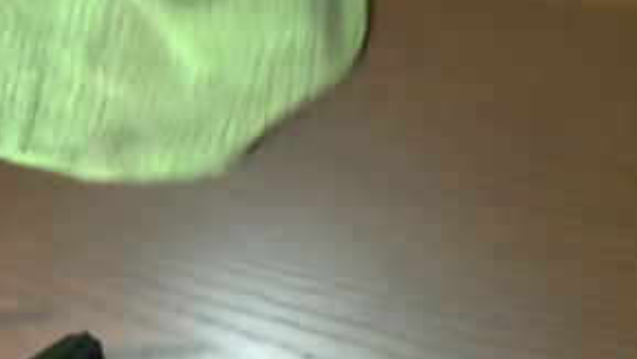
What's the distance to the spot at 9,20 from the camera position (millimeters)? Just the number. 374
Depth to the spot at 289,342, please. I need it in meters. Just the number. 0.338
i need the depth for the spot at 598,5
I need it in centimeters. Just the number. 28.3
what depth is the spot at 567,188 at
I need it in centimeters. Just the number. 29.3
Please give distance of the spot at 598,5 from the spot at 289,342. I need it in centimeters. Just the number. 20.2
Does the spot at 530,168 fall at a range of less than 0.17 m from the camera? No.
